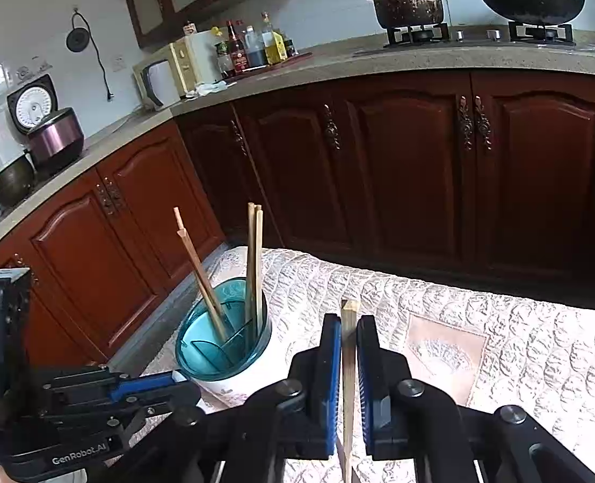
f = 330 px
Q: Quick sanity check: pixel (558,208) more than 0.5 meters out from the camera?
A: yes
